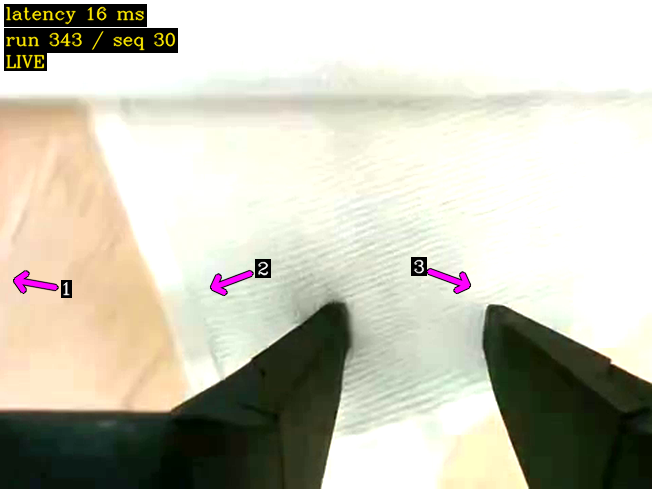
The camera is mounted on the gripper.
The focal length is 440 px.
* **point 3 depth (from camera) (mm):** 111
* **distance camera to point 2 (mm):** 107
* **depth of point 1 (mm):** 104
